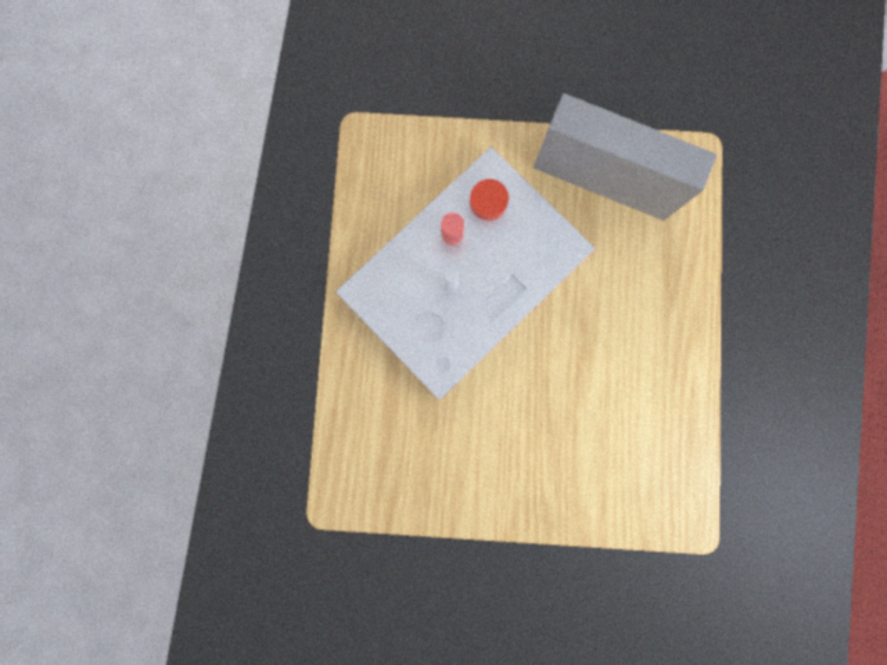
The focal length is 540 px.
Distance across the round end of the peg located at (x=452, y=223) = 1.9 cm
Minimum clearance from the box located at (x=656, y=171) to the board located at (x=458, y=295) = 1.9 cm
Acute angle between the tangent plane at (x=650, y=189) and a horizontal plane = 90°
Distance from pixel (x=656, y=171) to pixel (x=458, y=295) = 18.4 cm
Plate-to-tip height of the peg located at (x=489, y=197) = 1.1 cm
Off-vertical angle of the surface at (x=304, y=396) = 90°
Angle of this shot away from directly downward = 6°
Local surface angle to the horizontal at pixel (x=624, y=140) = 0°
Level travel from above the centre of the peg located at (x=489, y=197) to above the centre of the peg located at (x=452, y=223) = 4.3 cm
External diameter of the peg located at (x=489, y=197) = 3.4 cm
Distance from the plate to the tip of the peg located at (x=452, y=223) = 2.9 cm
